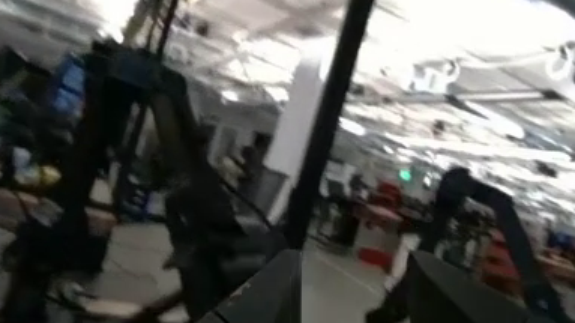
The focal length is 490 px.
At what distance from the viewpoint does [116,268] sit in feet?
2.390

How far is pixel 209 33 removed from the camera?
3816 mm

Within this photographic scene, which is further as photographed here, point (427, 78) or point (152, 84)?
point (427, 78)

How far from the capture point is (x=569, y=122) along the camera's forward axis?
379.1cm

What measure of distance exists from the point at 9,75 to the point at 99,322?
2075 millimetres

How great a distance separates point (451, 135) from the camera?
4.515 meters

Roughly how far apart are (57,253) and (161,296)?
15.9 centimetres

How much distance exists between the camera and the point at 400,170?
14.720ft

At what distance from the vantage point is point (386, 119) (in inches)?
178.10

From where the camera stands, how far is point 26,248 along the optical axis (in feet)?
2.244

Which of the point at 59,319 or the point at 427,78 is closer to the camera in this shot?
the point at 59,319

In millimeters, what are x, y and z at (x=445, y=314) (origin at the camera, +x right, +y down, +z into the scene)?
(27, 26, 80)

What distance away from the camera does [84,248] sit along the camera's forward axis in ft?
2.320

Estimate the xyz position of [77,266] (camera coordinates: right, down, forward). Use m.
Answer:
(-0.301, 0.152, 0.707)

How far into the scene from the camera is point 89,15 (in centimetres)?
448.4

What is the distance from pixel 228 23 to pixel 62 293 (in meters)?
3.316

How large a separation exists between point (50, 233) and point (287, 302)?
2.293ft

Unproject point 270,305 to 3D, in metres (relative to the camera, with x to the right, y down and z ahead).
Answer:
(-0.003, 0.023, 0.076)

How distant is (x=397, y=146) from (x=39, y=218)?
13.352ft

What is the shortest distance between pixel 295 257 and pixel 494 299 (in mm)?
41
